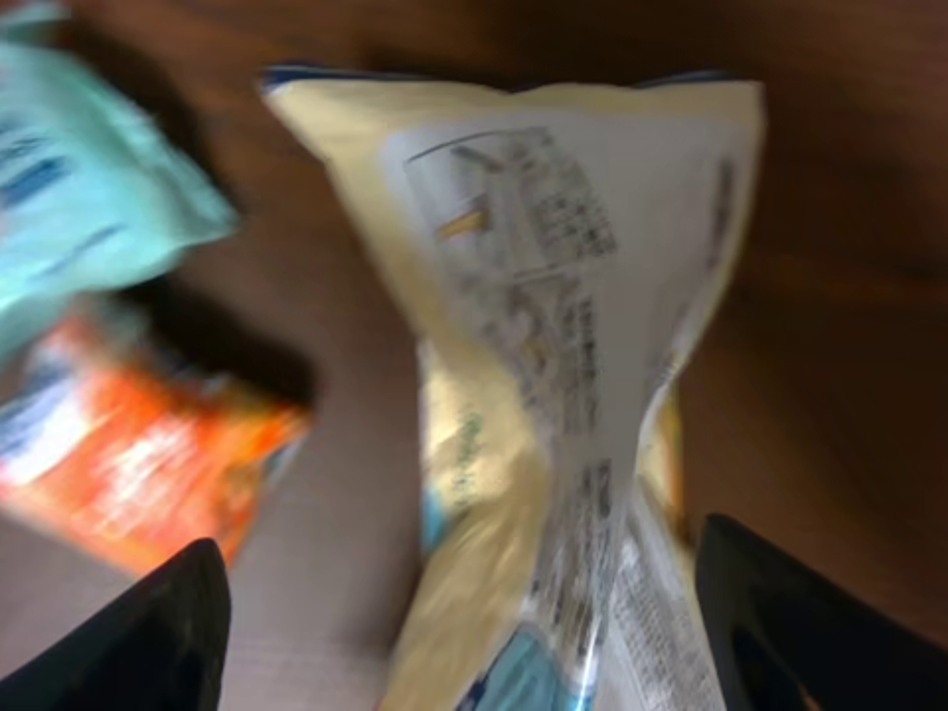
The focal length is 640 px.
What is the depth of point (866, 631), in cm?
6.3
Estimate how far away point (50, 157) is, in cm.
14.5
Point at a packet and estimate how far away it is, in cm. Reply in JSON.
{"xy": [131, 453], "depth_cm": 14.7}
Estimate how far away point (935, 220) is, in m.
0.22
